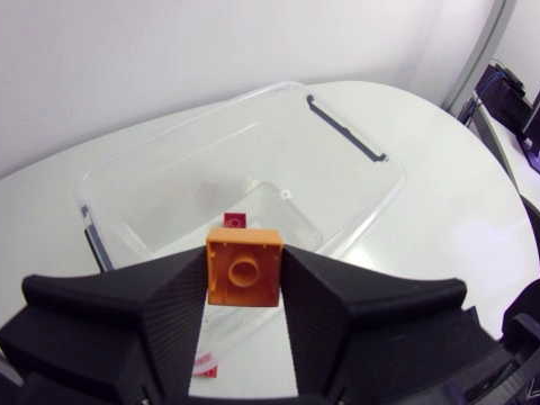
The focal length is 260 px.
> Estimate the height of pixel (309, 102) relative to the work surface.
163 millimetres
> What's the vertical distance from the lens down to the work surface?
343 millimetres
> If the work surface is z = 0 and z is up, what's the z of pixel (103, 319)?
295 millimetres
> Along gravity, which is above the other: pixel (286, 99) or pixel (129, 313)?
Pixel (129, 313)
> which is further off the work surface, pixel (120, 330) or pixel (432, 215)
Pixel (120, 330)
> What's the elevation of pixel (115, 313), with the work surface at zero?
297 millimetres
